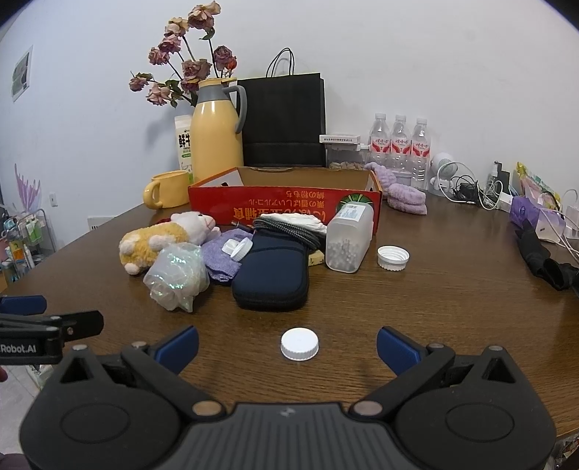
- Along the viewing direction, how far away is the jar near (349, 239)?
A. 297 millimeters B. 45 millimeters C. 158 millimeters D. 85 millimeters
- A.
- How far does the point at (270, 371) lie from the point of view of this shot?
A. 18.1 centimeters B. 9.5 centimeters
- A.
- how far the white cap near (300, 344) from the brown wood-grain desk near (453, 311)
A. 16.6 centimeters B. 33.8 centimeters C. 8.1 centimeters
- A.
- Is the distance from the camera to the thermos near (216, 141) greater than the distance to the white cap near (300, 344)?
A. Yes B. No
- A.
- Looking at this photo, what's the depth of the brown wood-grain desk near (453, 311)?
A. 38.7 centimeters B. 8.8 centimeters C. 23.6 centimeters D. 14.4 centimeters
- C.
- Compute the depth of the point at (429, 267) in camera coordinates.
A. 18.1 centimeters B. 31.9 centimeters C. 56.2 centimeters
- B.
